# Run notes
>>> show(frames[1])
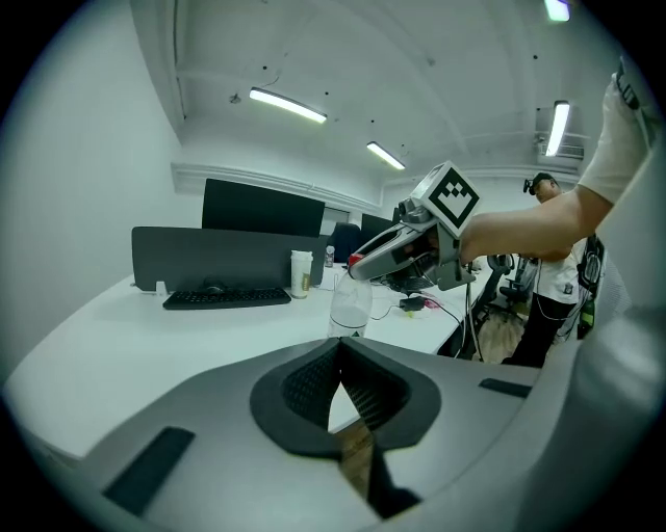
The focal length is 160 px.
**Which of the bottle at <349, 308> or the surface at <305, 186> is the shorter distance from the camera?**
the bottle at <349, 308>

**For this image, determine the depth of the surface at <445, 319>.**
about 55.0 centimeters

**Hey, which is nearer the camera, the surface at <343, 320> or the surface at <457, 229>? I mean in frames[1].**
the surface at <457, 229>

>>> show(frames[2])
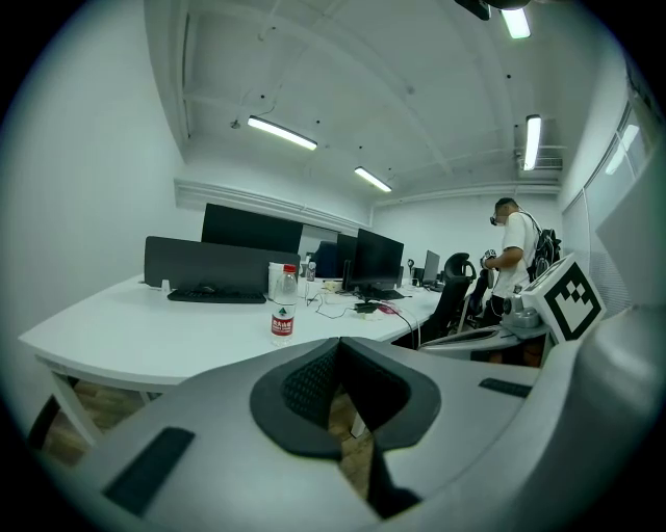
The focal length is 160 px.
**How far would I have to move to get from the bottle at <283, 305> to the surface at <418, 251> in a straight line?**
about 400.8 centimeters

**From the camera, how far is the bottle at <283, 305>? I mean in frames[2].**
about 38.7 centimeters

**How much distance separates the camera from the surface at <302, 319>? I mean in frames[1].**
about 47.5 centimeters

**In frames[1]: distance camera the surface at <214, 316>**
about 39.2 centimeters

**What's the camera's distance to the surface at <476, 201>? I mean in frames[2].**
about 266.2 centimeters

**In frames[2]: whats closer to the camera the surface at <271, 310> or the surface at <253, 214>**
the surface at <271, 310>

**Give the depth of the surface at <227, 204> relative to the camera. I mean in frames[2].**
about 270.8 centimeters

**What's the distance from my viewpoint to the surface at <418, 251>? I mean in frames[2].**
about 368.5 centimeters

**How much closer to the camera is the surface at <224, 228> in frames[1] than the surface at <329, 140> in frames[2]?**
221.6 centimeters

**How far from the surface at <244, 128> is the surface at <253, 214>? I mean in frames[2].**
about 317.2 centimeters

